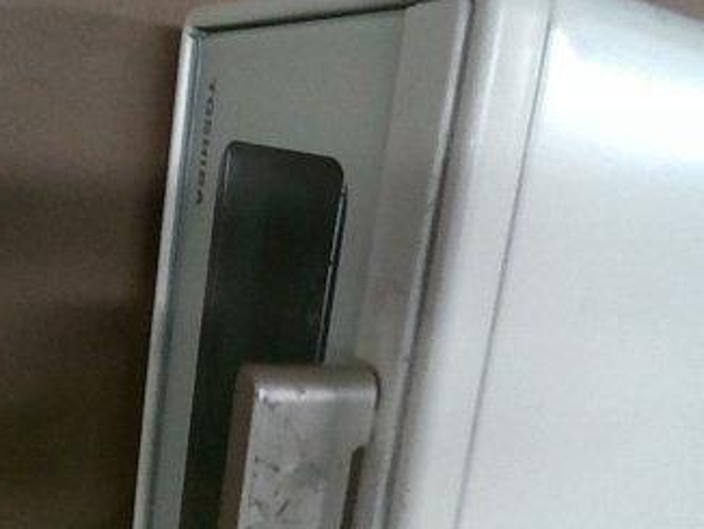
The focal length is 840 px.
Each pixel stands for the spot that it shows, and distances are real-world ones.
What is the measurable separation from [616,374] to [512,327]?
34 millimetres

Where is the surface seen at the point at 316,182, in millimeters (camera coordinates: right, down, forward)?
(-9, -21, 218)

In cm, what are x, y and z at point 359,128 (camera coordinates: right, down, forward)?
(0.2, -3.0, 18.7)

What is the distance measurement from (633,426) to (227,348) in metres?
0.13

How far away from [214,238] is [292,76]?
0.236ft

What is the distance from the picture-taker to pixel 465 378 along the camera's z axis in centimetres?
16.0

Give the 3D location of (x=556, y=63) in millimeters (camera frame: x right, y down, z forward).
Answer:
(38, -37, 155)

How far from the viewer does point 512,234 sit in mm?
158

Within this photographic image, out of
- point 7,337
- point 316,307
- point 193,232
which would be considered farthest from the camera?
point 7,337

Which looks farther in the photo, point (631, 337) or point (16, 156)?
point (16, 156)

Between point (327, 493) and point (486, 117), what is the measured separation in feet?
0.27

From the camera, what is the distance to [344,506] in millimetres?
171

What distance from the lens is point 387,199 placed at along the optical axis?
0.17 metres

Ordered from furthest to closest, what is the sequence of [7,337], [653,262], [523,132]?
[7,337]
[653,262]
[523,132]

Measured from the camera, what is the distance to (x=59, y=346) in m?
0.33

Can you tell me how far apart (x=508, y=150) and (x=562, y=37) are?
23 mm

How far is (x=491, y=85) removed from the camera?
0.498 feet

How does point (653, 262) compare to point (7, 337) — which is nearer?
point (653, 262)

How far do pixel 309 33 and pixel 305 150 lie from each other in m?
0.03

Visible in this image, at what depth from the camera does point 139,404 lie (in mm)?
346

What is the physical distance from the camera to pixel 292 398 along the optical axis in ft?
0.53

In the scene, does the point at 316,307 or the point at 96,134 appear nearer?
the point at 316,307

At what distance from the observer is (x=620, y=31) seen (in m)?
0.16
